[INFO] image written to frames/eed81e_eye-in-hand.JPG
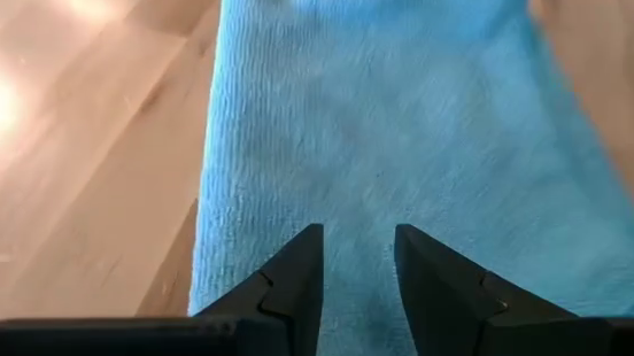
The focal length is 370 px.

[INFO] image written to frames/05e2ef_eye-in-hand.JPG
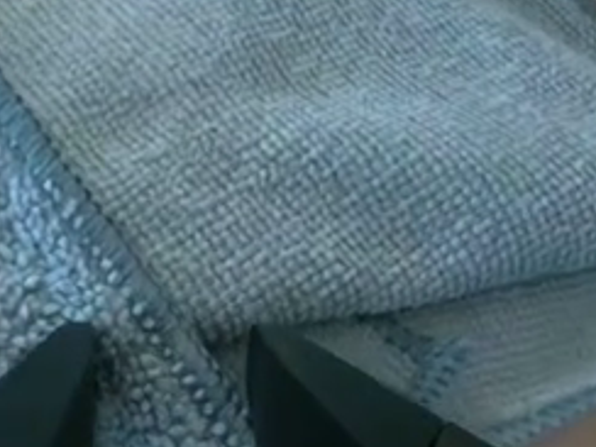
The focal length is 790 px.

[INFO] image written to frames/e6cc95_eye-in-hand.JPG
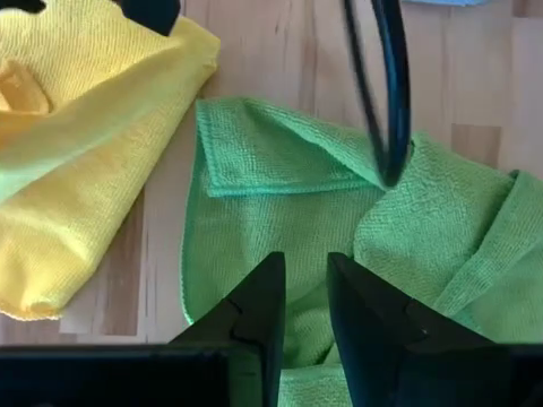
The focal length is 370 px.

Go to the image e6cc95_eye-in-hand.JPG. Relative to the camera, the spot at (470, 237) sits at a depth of 19.5 cm.
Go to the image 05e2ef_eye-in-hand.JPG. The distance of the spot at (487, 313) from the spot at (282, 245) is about 3.9 cm.
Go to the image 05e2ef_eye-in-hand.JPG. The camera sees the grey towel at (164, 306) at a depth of 11.1 cm.
